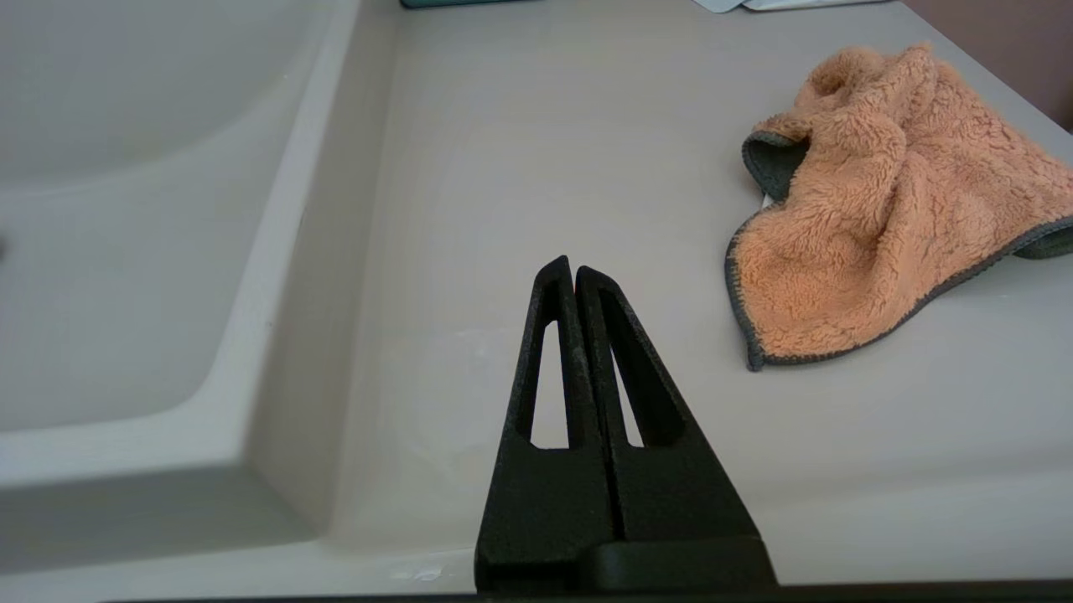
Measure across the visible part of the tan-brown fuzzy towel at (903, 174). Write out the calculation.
Physical size ≈ 14.1 cm
Edges: (727, 255), (1010, 126)
Apparent size = √((1010 - 727)² + (255 - 126)²) = 311 px
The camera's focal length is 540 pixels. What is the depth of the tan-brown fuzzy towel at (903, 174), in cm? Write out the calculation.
Distance = focal length × physical size / apparent size = 540 × 14.1 / 311 = 24.5 cm
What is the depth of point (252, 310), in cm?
17.1
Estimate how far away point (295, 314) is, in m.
0.183
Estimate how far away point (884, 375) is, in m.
0.205
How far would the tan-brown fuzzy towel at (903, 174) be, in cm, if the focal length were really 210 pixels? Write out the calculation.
Distance = focal length × physical size / apparent size = 210 × 14.1 / 311 = 9.5 cm
